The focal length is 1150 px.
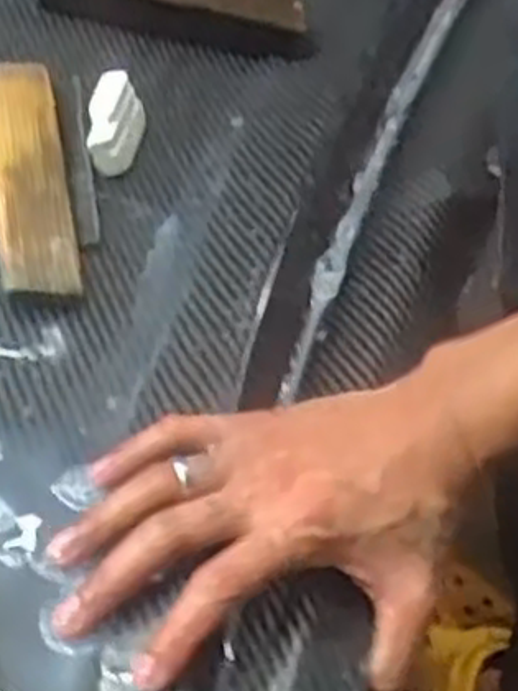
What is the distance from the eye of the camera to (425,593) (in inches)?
17.57

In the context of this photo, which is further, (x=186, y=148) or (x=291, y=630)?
(x=186, y=148)

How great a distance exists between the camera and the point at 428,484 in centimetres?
45.4

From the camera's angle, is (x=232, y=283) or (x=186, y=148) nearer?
(x=232, y=283)

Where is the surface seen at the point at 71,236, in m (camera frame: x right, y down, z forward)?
(-0.088, -0.051, 0.544)

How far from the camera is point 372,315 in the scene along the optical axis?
0.579m

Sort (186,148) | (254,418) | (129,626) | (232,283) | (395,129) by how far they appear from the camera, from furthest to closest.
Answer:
(395,129) > (186,148) > (232,283) > (254,418) > (129,626)

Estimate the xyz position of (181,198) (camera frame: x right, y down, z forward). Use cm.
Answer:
(-4.0, -7.5, 60.0)

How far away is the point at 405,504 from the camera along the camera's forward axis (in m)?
0.448

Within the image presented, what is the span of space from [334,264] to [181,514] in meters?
0.212

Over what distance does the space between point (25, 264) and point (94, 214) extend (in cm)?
5.8

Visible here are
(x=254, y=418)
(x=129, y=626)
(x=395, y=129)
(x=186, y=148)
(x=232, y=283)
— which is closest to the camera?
(x=129, y=626)

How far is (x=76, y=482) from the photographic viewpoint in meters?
0.469

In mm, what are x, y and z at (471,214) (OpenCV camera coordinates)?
(111, -68, 631)

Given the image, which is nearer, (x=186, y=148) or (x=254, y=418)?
(x=254, y=418)

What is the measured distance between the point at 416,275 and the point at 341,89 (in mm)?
154

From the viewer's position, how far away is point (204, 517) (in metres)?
0.436

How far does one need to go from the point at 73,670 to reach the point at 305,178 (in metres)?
0.311

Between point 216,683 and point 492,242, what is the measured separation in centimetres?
28.8

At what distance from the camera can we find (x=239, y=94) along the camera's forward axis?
0.670m

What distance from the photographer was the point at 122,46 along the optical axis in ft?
2.167

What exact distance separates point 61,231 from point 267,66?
0.210 meters

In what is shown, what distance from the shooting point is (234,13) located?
685mm
